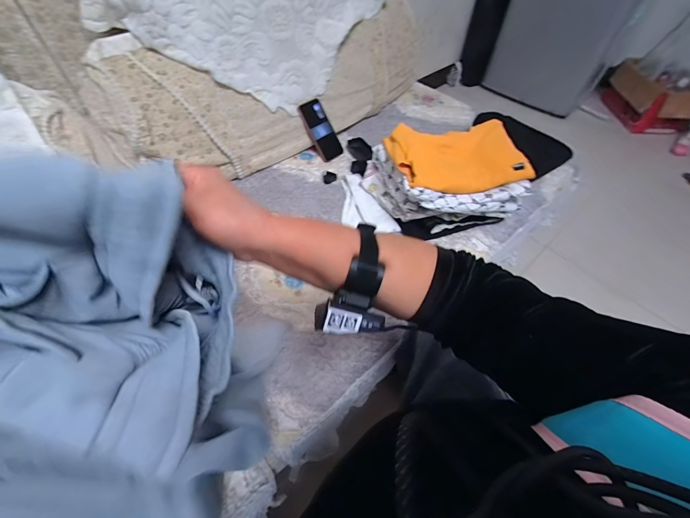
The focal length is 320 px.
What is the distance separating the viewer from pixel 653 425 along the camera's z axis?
0.556ft

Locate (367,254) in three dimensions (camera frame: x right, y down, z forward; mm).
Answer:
(22, -5, 314)

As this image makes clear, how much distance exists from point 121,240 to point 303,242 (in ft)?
0.47

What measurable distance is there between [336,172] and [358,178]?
80 mm

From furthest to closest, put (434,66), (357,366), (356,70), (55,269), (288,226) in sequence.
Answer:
(434,66) > (356,70) > (357,366) > (288,226) > (55,269)

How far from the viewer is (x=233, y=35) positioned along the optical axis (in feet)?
2.15

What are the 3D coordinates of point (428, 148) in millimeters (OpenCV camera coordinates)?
(179, -237, 681)

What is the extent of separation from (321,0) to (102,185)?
79.4 centimetres

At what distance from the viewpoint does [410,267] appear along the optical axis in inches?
12.70

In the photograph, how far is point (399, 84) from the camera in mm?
955

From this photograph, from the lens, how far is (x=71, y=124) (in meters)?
0.60

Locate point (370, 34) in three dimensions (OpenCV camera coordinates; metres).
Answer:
(0.066, -0.586, 0.831)

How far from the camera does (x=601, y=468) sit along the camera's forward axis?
0.14m

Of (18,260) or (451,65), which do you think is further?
(451,65)

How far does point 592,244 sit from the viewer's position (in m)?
1.12

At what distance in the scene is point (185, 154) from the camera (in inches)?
27.61

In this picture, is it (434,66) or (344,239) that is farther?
(434,66)

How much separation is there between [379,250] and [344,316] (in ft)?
0.25

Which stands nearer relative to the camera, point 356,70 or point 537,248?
point 356,70

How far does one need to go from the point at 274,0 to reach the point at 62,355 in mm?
782

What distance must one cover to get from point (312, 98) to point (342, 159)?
0.559 feet

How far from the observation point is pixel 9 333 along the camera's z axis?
0.551 feet

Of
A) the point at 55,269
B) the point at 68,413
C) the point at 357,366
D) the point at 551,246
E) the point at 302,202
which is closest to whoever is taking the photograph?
the point at 68,413
